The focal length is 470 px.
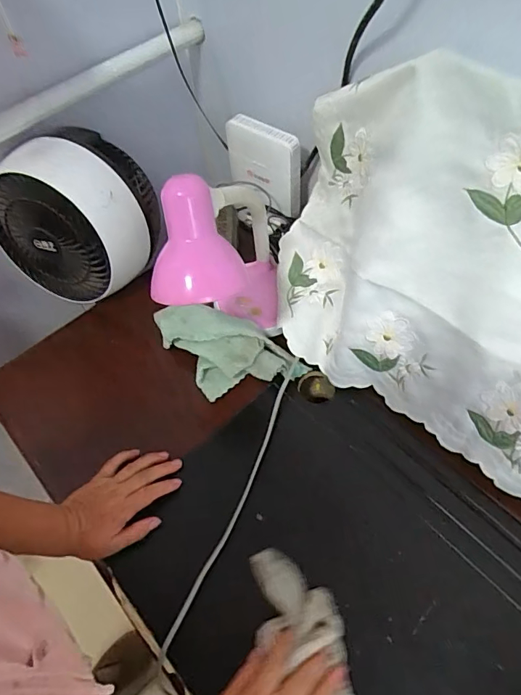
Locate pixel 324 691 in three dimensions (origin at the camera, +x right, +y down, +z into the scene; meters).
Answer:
(0.063, 0.340, 0.461)

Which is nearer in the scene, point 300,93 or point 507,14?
point 507,14

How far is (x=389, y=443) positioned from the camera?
61.9cm

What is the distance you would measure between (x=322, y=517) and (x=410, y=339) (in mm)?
258

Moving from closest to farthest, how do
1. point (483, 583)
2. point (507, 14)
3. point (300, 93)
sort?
point (507, 14) < point (483, 583) < point (300, 93)

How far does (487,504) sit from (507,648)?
14.7 centimetres

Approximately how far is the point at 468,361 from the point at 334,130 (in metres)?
0.342

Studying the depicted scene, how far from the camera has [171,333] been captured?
671 millimetres

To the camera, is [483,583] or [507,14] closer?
[507,14]

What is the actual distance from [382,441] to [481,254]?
0.873ft

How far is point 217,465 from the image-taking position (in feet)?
2.872

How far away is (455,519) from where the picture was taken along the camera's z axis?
0.566 meters

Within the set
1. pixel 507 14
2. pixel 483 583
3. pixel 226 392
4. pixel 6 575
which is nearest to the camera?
pixel 6 575

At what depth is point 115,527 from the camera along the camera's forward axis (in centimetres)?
55.1

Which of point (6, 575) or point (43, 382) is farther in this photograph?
point (43, 382)

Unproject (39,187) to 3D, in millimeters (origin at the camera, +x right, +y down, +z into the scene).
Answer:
(-299, -217, 633)

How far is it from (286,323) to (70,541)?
381 mm

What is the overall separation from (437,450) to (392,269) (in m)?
0.238

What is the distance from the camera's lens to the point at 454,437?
578mm

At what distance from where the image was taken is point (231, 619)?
603mm

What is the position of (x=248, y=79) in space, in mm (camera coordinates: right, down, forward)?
(-26, -588, 1024)

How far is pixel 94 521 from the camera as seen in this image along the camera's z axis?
0.547 m

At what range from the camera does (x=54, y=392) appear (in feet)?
2.294
